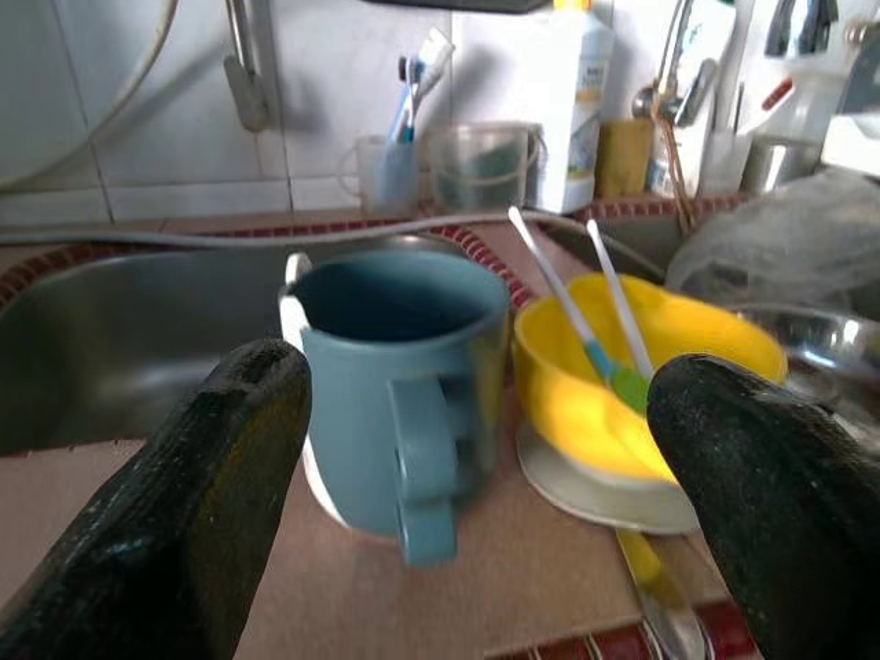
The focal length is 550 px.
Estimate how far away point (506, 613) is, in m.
0.19
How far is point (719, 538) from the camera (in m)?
0.08
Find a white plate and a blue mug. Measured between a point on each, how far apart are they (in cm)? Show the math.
White plate: at (652, 508), depth ≈ 21.9 cm
Blue mug: at (404, 381), depth ≈ 15.9 cm
Difference in the image plane ≈ 11.0 cm
Depth difference = 21.9 - 15.9 = 6.0 cm
Total distance = √(difference in the image plane² + depth difference²) = √(11.0² + 6.0²) = 12.5 cm
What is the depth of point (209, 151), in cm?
58.0
